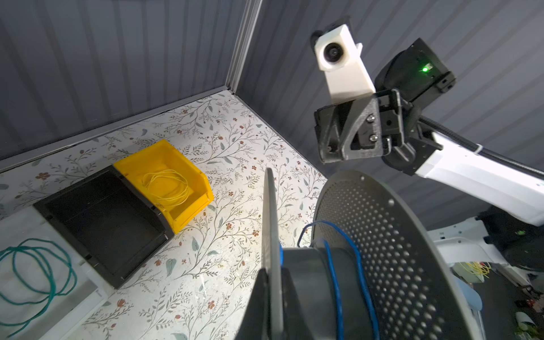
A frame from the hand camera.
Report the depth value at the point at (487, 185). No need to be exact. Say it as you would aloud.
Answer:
twenty-eight centimetres
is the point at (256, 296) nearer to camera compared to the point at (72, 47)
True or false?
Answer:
true
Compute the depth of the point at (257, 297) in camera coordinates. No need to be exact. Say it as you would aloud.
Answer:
seven centimetres
